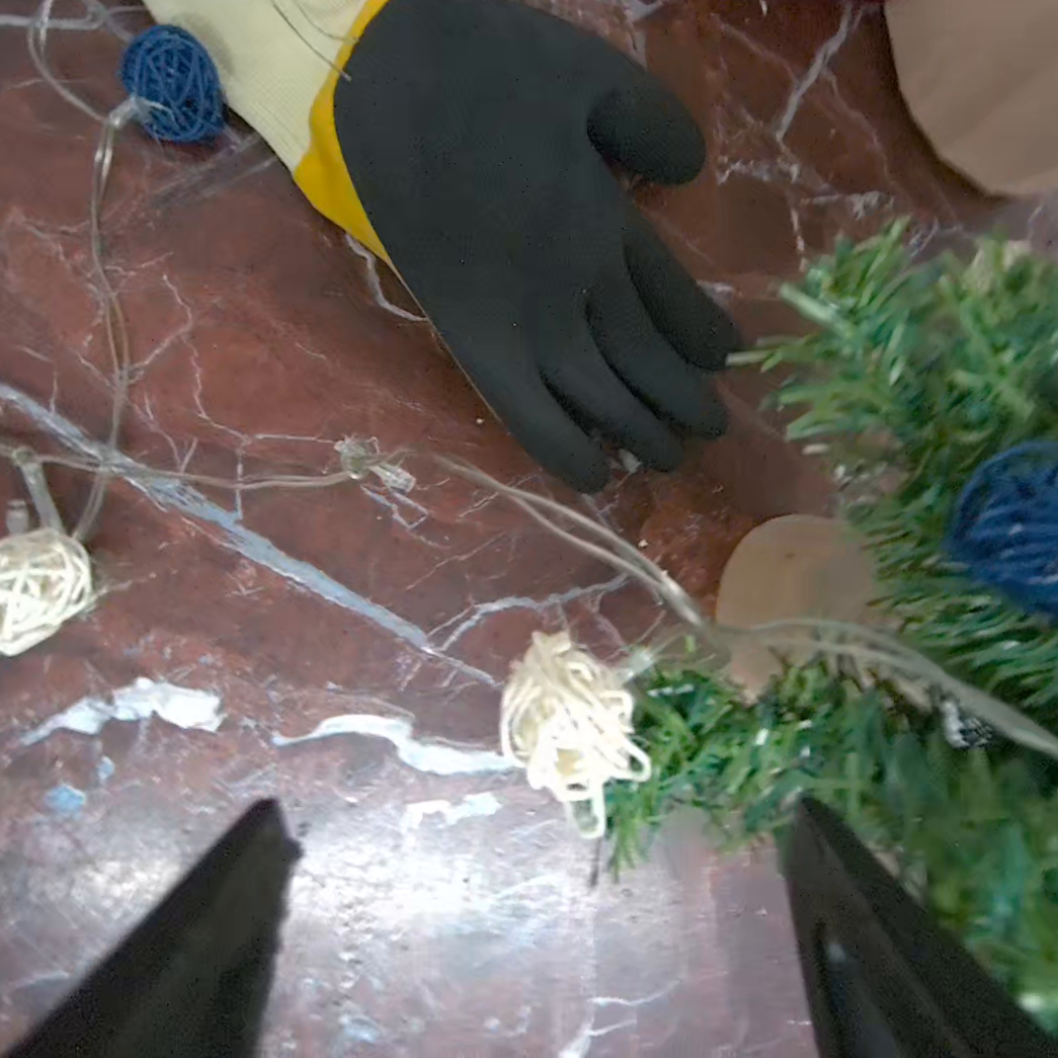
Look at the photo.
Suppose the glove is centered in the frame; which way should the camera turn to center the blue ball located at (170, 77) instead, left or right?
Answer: left
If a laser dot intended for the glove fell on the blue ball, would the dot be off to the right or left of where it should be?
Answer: left
